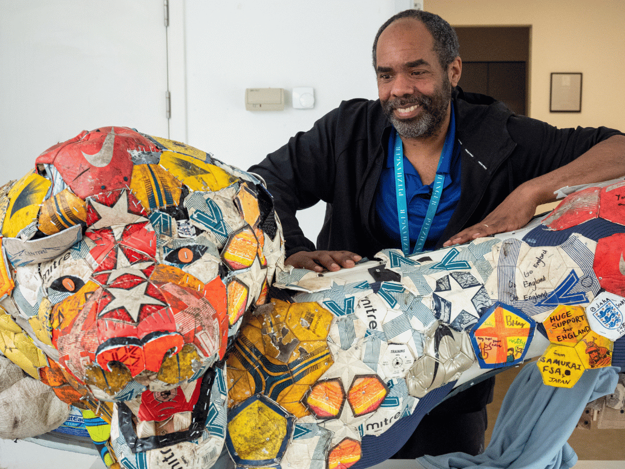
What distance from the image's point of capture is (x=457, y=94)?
1.35 m

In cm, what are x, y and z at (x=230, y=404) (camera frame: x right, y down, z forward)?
(-11, 22, 70)

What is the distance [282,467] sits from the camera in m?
0.72

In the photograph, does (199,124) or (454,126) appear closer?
(454,126)

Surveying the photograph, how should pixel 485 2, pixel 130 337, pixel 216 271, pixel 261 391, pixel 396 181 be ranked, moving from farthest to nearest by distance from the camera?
pixel 485 2, pixel 396 181, pixel 261 391, pixel 216 271, pixel 130 337

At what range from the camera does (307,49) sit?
2126 mm

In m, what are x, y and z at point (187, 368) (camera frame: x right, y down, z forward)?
(-0.12, 0.13, 0.53)

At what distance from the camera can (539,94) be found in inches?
174

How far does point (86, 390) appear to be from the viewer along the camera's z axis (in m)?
0.56

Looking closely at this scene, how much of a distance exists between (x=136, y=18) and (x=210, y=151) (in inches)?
23.5

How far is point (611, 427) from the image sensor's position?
98 cm

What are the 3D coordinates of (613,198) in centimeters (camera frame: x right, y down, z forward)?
(45, -5, 84)

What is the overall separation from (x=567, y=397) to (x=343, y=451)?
430 millimetres

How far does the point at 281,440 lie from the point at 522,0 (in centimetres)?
453

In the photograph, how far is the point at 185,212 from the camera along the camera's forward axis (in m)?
0.60

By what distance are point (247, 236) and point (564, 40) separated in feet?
14.8

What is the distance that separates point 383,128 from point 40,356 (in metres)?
0.93

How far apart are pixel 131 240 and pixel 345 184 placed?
2.71ft

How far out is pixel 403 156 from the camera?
1325 millimetres

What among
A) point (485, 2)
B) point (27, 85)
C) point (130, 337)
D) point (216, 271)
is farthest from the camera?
point (485, 2)

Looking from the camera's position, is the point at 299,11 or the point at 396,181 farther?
the point at 299,11

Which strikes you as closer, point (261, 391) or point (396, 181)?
point (261, 391)

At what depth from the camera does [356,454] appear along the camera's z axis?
2.53ft
